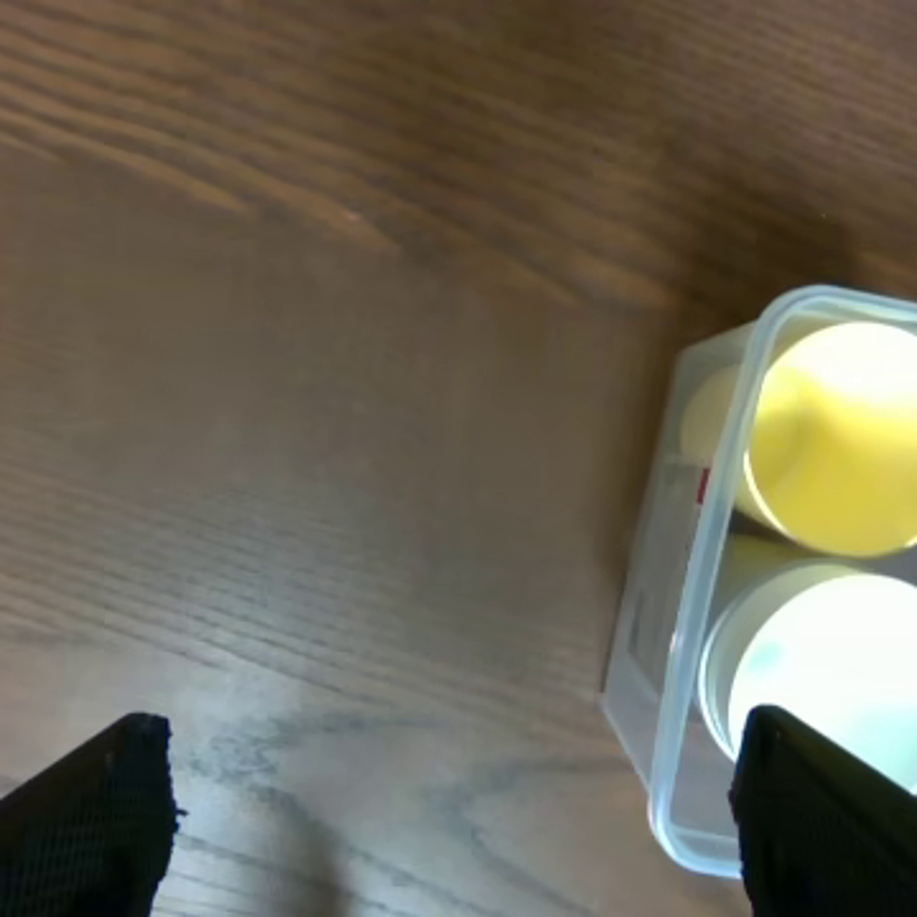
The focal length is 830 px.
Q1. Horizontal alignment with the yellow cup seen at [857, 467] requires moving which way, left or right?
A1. Right, I think.

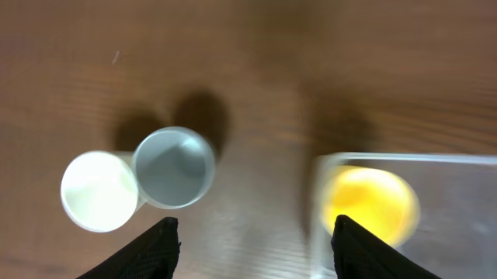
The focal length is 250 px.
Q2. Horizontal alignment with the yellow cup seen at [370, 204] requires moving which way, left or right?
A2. Right, I think.

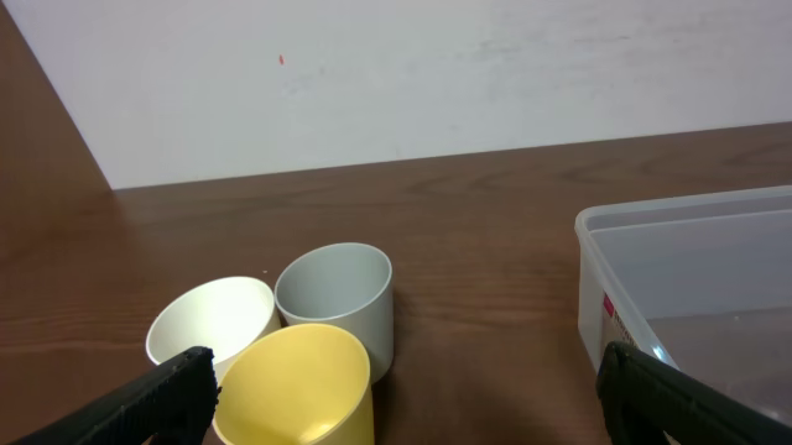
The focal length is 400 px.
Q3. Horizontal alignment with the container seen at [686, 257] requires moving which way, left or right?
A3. Right, I think.

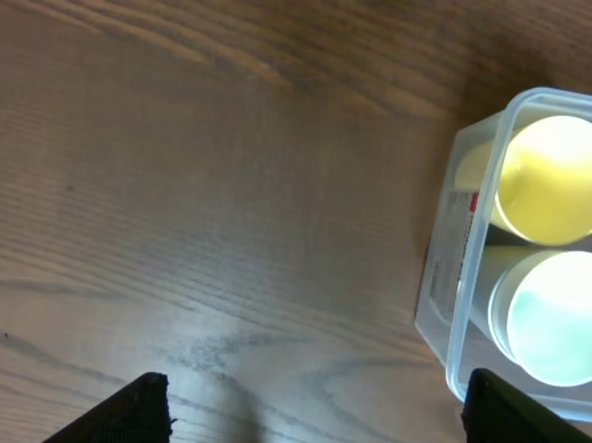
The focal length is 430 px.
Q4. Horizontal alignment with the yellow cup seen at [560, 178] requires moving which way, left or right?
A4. Right, I think.

